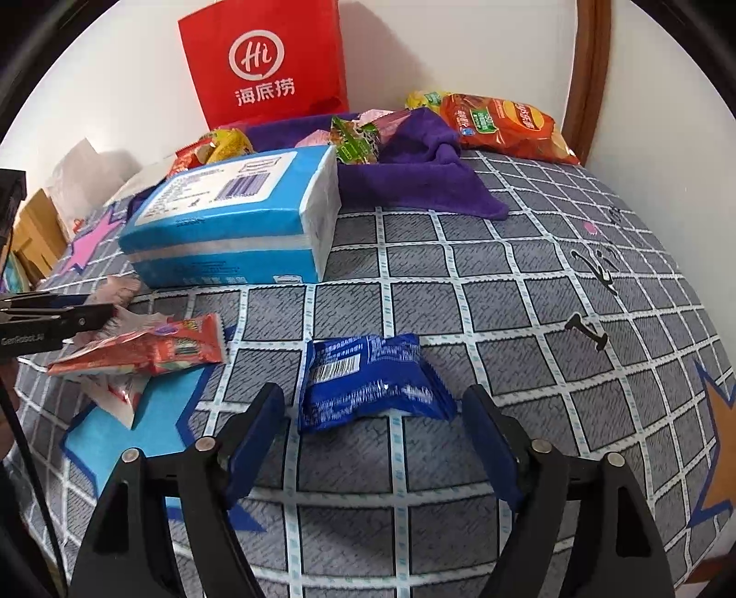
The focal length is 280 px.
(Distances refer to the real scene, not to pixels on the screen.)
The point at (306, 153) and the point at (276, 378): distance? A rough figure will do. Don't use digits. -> One hundred thirty-eight millimetres.
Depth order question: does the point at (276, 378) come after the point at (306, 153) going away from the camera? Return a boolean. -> False
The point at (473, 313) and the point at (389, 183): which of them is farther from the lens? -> The point at (389, 183).
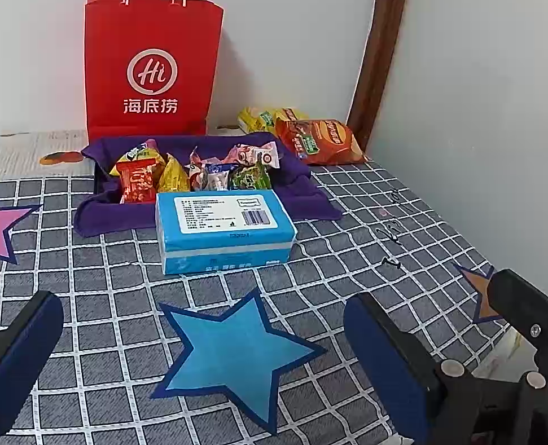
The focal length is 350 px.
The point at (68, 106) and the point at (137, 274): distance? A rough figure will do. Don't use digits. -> Four hundred thirty-six millimetres.
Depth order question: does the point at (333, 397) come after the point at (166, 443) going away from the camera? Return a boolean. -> True
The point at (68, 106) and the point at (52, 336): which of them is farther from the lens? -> The point at (68, 106).
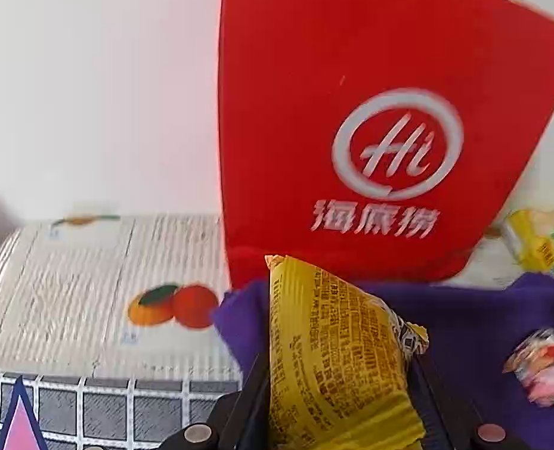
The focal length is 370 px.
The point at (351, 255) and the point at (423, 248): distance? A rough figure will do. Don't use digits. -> Sixty-two millimetres.
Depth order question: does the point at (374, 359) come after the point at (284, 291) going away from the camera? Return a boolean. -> False
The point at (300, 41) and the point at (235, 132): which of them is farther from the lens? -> The point at (235, 132).
